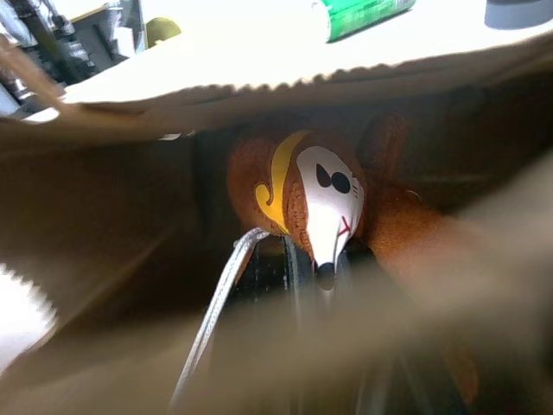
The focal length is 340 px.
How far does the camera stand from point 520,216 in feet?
0.313

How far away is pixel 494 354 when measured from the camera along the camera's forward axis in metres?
0.065

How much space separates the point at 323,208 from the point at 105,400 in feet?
0.265

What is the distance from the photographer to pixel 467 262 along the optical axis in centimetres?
9.1

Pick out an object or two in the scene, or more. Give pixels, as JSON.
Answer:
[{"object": "brown bear toy", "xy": [346, 203]}]

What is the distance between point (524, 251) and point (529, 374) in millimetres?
49

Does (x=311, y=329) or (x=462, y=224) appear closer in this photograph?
(x=311, y=329)

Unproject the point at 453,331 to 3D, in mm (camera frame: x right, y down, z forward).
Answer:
(35, 24, 66)

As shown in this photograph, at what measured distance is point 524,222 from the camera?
0.093 metres

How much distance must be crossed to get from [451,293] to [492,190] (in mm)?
57

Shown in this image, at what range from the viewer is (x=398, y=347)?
2.06 inches

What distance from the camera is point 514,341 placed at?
0.068 m

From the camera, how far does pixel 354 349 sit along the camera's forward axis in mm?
51

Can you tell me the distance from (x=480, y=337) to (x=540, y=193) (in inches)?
2.54

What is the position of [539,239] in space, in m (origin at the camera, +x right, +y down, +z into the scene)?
(0.071, 0.008, 0.090)

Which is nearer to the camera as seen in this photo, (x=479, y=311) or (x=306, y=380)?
(x=306, y=380)

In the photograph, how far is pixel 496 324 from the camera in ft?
0.221
